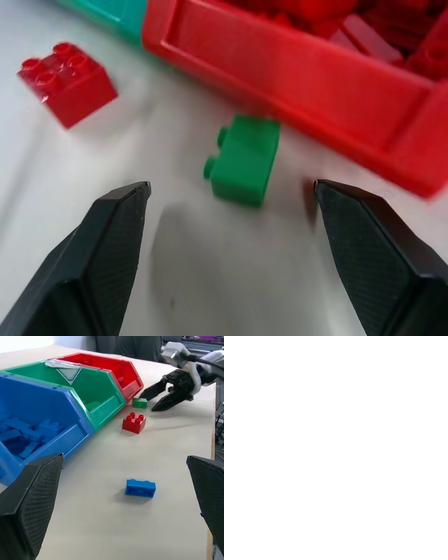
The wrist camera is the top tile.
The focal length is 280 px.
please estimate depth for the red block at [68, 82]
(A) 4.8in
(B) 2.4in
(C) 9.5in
(A)

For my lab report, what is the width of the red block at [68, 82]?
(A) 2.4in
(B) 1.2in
(B)

